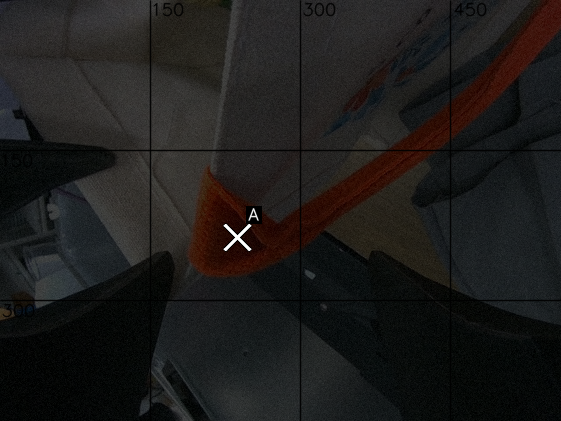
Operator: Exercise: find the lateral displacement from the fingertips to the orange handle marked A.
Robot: Left by 0.007m.
